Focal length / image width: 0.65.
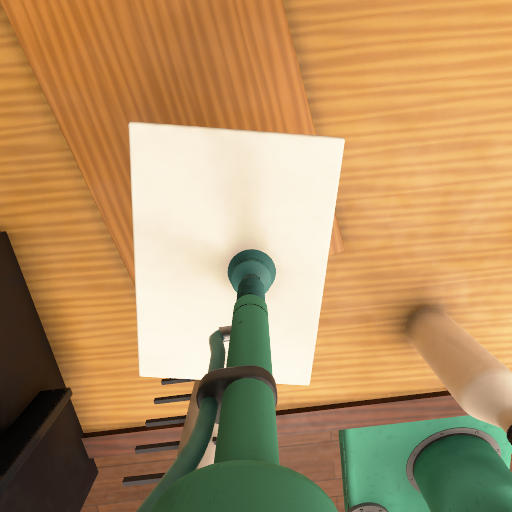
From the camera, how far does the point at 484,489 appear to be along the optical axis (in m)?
0.525

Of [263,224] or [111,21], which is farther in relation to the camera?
[111,21]

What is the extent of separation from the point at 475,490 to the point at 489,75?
58.9cm

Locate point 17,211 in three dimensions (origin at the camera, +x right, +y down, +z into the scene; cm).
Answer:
(-28.7, -5.4, 41.0)

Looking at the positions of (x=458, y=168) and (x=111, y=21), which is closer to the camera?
(x=111, y=21)

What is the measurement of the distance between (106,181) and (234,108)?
16.3 centimetres

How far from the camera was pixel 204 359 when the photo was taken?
25.2 centimetres

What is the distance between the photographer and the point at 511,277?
442mm

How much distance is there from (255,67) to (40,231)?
31.8cm

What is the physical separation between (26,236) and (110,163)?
0.152 metres

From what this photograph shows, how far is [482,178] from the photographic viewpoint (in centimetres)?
40.2

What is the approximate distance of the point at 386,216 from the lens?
415 mm

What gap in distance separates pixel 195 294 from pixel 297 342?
8.2 cm

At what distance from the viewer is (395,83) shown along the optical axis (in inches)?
14.52

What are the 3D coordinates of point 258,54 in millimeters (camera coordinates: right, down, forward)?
(3, -203, 343)

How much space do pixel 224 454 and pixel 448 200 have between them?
0.418 m

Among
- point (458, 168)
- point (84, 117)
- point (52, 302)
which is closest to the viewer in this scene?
point (84, 117)

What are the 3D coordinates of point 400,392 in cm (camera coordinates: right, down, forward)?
(21.1, 20.0, 49.9)

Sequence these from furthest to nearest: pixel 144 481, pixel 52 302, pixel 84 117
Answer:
pixel 52 302 → pixel 84 117 → pixel 144 481

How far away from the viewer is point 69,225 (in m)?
0.416

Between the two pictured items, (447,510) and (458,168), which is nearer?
(458,168)

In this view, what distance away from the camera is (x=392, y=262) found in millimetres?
434

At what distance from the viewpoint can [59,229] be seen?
0.418 m
